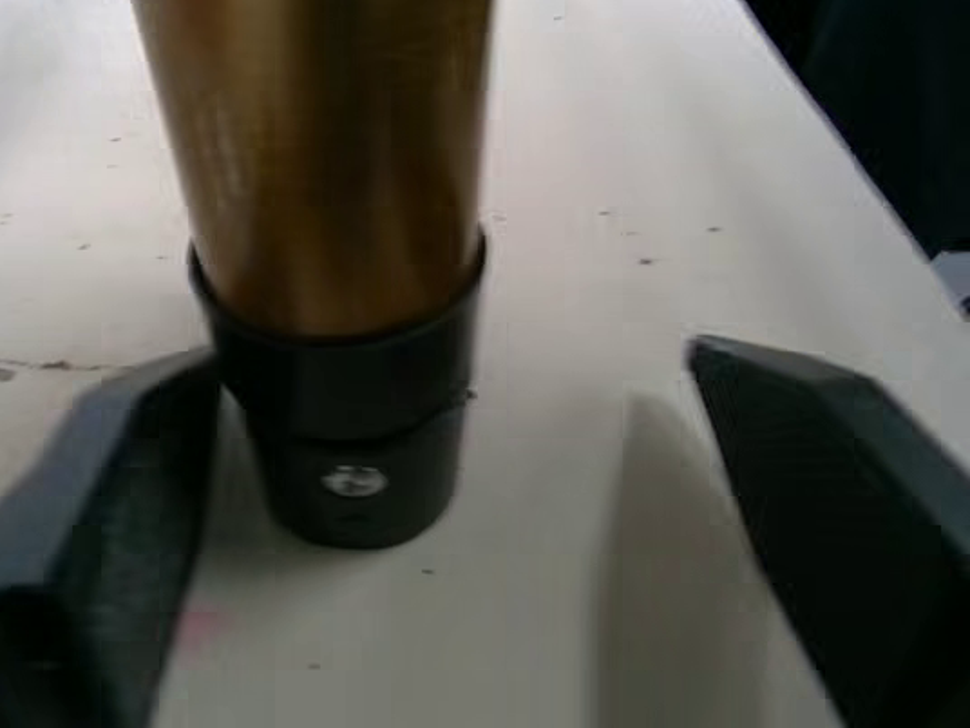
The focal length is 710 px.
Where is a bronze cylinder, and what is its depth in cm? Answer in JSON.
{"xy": [304, 113], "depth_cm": 5.8}
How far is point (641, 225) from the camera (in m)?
0.15
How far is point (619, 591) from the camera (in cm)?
9.2
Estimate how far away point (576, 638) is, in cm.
8.8
